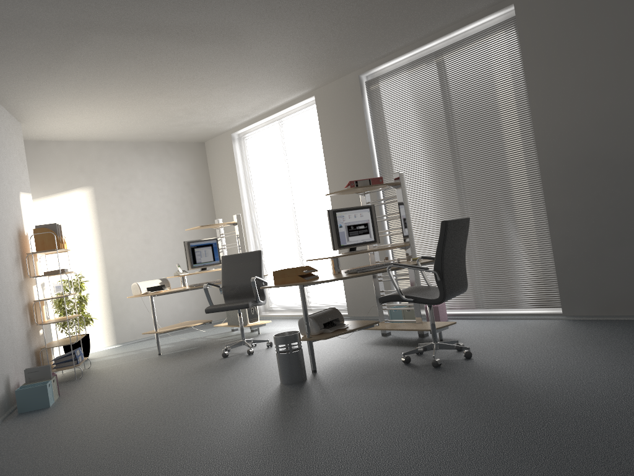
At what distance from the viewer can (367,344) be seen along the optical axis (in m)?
5.21

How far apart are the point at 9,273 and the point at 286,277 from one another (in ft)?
9.16

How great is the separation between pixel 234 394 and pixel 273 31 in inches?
125

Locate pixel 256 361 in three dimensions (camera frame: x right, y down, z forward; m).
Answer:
(-0.58, 1.17, 5.25)

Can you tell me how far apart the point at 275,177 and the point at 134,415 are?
4.84 metres

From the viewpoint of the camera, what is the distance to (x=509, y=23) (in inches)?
203

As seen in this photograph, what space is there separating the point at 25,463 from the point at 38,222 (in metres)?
4.86

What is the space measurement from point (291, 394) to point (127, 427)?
1.11 meters

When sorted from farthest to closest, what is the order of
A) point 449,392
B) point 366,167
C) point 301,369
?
point 366,167 > point 301,369 > point 449,392

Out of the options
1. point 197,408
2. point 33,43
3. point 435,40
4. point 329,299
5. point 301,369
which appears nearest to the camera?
point 197,408

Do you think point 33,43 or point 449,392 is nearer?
point 449,392

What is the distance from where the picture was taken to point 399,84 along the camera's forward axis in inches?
244

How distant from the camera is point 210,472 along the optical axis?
105 inches

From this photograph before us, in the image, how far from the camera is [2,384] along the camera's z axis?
15.0 ft

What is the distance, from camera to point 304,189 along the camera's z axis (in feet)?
25.0

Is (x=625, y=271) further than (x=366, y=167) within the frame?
No

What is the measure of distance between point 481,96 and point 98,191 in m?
5.46

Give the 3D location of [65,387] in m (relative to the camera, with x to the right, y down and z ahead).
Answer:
(-2.47, 1.47, 5.38)

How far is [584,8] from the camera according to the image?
4.61m

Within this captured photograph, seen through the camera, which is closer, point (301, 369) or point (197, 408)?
point (197, 408)

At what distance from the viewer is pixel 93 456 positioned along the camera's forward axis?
3.17 meters

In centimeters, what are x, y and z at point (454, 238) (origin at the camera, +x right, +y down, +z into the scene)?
(101, 0, 405)

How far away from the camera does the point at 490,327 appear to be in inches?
202
